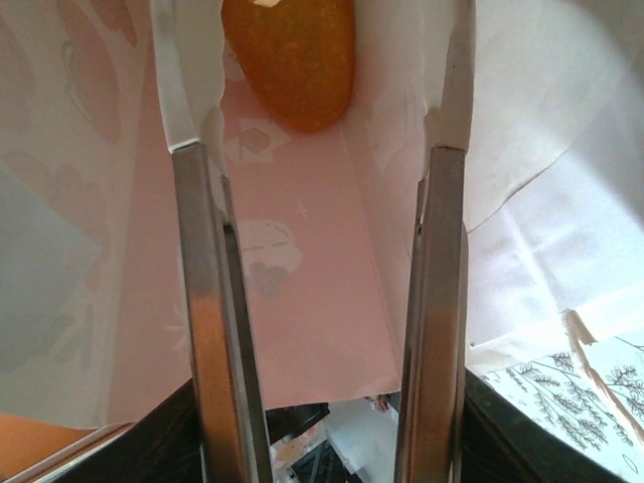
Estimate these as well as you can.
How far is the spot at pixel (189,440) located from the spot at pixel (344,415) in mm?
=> Somewhere around 698 millimeters.
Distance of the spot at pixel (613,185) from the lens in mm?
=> Maybe 153 millimeters.
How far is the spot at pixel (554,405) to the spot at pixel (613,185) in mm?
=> I'd say 145 millimeters.
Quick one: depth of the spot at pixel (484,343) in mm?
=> Approximately 267 millimeters.
